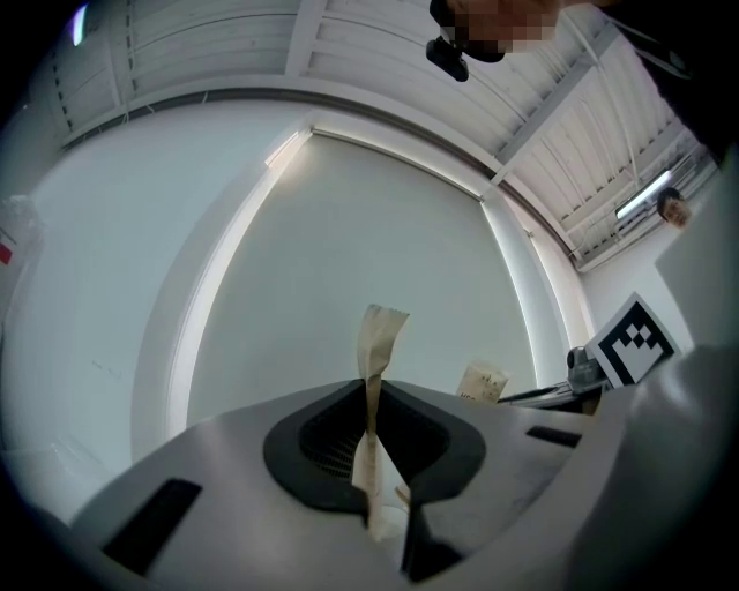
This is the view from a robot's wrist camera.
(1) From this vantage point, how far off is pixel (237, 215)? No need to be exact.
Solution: Approx. 18 in
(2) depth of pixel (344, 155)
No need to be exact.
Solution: Approx. 36 in
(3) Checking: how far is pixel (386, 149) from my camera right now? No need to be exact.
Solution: Approx. 43 in
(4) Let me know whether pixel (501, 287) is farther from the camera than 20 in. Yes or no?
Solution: Yes
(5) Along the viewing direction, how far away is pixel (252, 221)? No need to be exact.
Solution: Approx. 20 in
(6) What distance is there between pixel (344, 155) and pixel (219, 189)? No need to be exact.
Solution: Approx. 33 in
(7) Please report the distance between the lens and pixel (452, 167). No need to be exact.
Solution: Approx. 47 in
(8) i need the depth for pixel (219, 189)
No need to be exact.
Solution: Approx. 14 in
